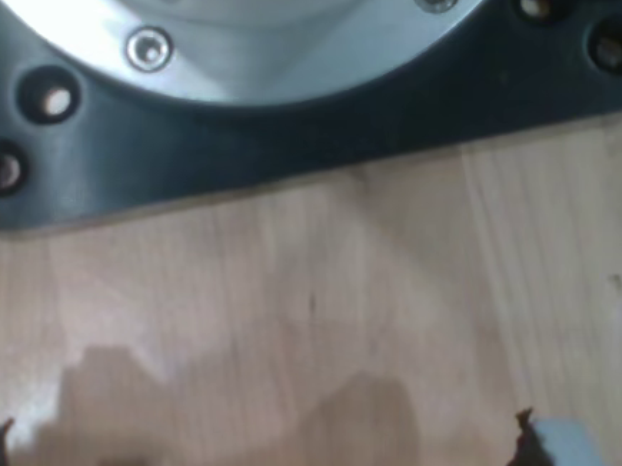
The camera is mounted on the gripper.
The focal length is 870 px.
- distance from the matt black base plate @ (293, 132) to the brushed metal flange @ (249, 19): 2.4 centimetres
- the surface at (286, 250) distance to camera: 17.3 centimetres
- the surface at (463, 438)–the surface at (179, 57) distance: 9.0 centimetres
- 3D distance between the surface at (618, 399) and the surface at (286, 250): 7.0 centimetres
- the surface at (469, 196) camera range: 17.3 centimetres
